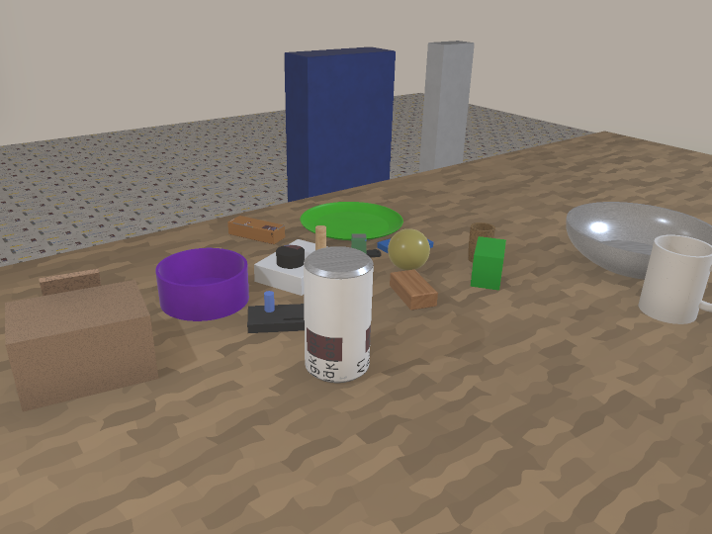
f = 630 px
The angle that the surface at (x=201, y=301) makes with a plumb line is 0°.
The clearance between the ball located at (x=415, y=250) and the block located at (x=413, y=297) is 16 mm.
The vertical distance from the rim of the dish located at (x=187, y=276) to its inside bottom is 40 mm.
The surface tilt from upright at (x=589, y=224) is 39°.
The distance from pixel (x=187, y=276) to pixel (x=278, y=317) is 162 mm.
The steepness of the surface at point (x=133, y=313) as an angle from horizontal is 2°.
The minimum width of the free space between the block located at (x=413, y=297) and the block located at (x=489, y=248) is 66 mm.
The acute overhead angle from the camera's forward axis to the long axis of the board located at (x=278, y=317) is 82°.
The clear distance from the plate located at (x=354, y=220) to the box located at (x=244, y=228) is 31 mm.
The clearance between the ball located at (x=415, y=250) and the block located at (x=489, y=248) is 60 mm.
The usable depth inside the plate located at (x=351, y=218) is 10 mm.
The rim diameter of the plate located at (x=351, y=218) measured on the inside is 159 mm.
